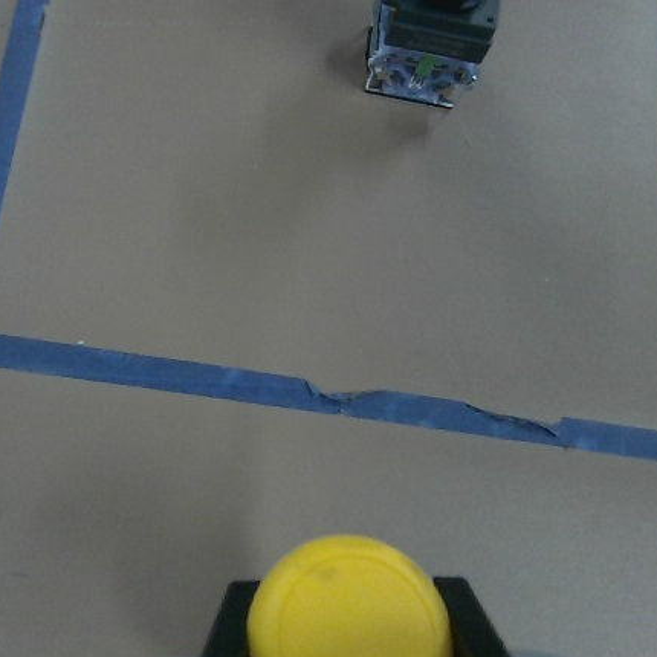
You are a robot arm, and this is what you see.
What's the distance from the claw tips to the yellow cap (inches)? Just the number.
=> 0.9
